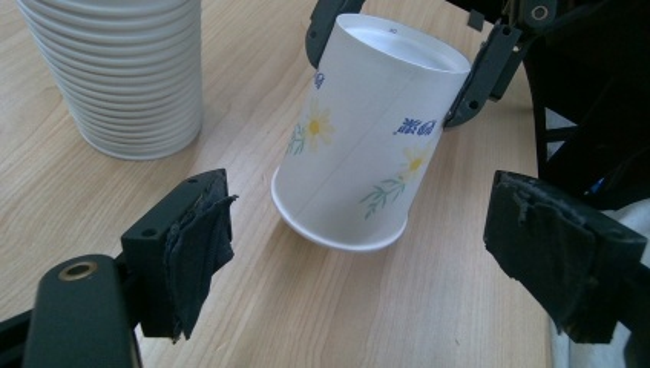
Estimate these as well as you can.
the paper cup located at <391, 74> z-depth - 4.1 in
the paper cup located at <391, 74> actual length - 3.7 in
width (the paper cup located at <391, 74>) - 2.0 in
